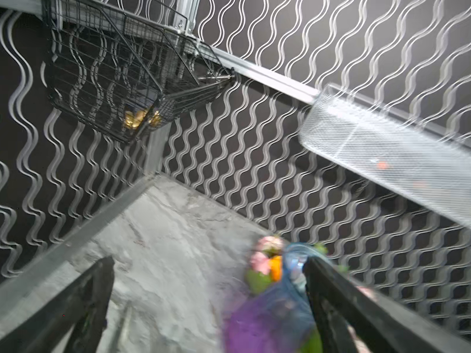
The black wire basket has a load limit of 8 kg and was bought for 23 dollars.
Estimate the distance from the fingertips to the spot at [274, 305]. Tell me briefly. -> Looks like 23.8 cm.
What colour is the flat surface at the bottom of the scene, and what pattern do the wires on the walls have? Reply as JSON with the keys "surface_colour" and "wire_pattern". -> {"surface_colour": "grey", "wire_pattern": "wavy"}
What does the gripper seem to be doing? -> It seems to be reaching toward, or handling, a cluster of colourful items.
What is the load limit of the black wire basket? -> 8 kg
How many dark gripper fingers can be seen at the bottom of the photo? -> Two dark gripper fingers can be seen.
